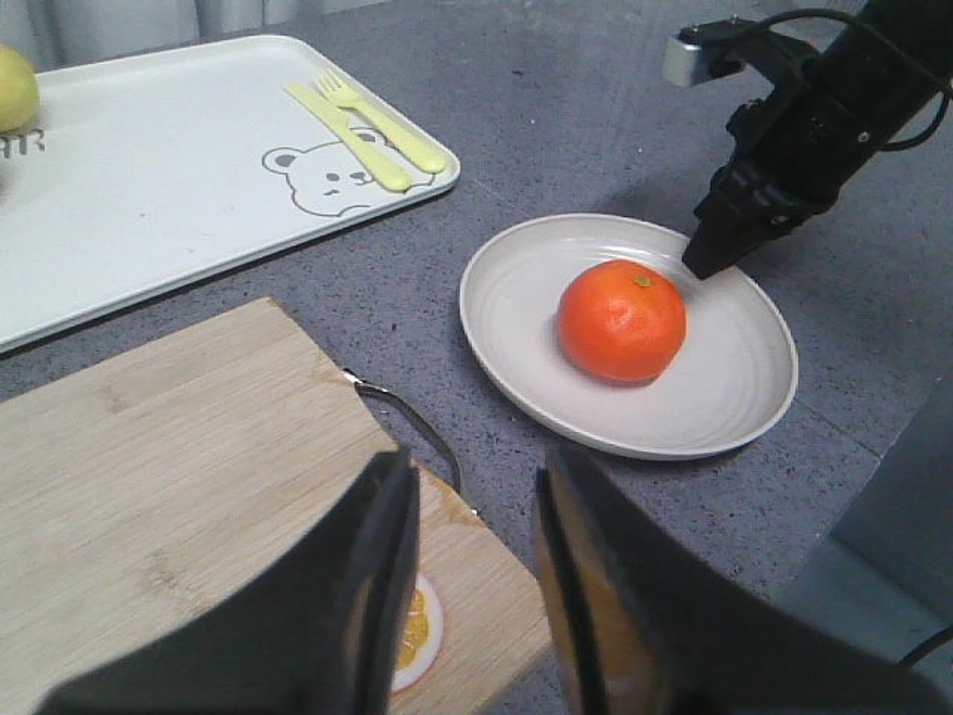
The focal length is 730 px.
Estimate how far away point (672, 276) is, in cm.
49.4
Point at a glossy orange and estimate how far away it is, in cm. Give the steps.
Position in the image: (620, 316)
Endpoints: (563, 292), (678, 349)
Size in the image = sqrt((678 - 563)^2 + (349 - 292)^2) = 128 px
True size ≈ 7.2 cm
Depth = focal length * true size / size in the image = 730 * 7.2 / 128 = 41.1 cm
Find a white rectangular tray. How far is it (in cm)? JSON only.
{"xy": [170, 167], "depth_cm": 51.2}
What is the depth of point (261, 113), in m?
0.580
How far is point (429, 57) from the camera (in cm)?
71.1
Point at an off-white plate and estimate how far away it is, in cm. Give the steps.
Position in the image: (725, 388)
Endpoints: (464, 272), (789, 402)
Size in the image = sqrt((789 - 464)^2 + (402 - 272)^2) = 350 px
True size ≈ 19.7 cm
Depth = focal length * true size / size in the image = 730 * 19.7 / 350 = 41.1 cm
